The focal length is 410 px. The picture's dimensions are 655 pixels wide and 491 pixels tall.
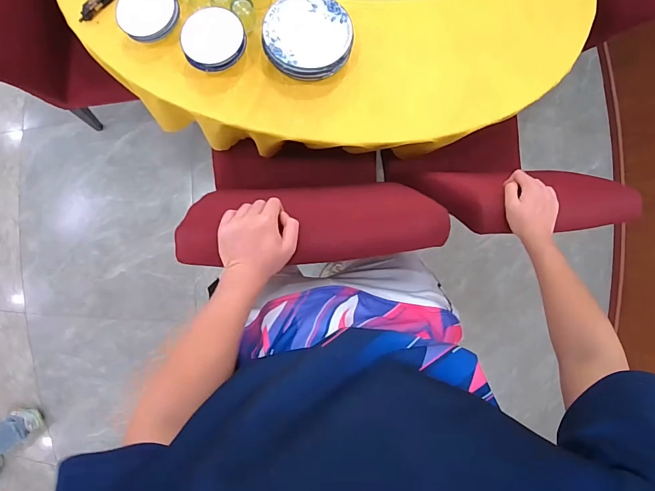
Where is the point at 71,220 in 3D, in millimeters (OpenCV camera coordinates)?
(-1023, -92, 1415)

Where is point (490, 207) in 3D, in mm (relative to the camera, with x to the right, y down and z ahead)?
(257, -57, 608)

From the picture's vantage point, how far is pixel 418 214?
0.639 meters

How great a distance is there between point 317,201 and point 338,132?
0.170m

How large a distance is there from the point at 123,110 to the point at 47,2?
2.211 feet

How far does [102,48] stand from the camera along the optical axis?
0.684m

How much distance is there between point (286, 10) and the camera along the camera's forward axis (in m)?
0.658

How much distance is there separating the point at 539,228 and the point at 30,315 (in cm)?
180.0

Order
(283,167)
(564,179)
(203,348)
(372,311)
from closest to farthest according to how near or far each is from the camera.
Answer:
(203,348) → (372,311) → (564,179) → (283,167)

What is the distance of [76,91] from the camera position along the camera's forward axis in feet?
3.188

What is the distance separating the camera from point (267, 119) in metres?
0.737

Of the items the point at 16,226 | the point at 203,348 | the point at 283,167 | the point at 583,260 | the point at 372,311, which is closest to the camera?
the point at 203,348

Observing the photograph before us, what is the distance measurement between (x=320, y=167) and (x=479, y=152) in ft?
1.460

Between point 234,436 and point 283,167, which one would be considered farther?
point 283,167

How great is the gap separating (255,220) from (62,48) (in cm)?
84.6

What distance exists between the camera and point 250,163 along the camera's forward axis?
3.327 ft

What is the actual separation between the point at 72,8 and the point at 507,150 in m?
1.180

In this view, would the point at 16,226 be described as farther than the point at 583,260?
No

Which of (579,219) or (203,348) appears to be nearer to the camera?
(203,348)

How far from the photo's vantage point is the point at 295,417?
0.288 m

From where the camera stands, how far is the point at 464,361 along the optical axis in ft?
1.329

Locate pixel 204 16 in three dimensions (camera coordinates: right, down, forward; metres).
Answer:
(-0.212, -0.405, 0.619)

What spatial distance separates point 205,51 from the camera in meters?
0.642
